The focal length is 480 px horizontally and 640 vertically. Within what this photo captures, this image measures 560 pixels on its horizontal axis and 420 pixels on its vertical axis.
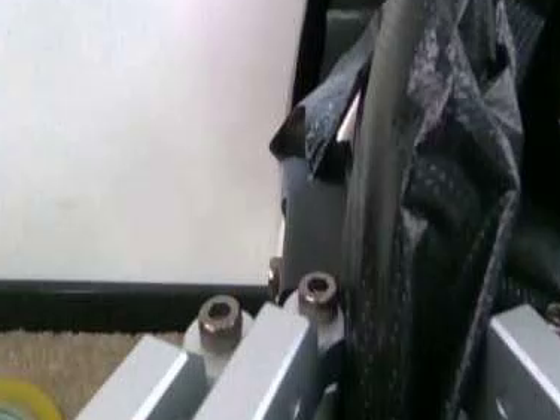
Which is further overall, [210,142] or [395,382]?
[210,142]

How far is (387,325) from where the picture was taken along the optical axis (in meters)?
0.08

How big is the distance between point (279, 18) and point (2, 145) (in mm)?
241

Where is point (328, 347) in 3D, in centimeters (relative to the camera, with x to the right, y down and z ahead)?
(0.9, 1.9, 9.2)

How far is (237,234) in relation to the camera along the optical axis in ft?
1.67

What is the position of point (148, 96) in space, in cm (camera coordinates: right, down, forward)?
(-11.1, -7.3, 41.6)

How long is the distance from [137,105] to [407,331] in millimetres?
374

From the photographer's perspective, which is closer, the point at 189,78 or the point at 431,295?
the point at 431,295

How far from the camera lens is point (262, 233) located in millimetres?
516

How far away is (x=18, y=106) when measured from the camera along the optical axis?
1.299ft

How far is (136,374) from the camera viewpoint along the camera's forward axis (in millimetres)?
79

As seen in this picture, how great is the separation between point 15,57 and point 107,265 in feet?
0.58

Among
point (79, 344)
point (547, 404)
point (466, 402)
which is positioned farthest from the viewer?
point (79, 344)

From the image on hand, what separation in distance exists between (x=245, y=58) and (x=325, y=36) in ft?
0.26

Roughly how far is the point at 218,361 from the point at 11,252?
0.44m

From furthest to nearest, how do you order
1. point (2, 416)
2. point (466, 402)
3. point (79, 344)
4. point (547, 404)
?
point (79, 344)
point (2, 416)
point (466, 402)
point (547, 404)

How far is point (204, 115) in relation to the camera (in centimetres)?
43.7

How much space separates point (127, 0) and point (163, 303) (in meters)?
0.24

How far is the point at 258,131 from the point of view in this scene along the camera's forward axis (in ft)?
1.50

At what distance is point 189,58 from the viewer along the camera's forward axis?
16.07 inches

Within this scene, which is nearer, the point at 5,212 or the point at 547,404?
the point at 547,404

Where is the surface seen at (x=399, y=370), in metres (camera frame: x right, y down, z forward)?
(0.021, 0.021, 0.083)

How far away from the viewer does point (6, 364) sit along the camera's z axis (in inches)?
18.82
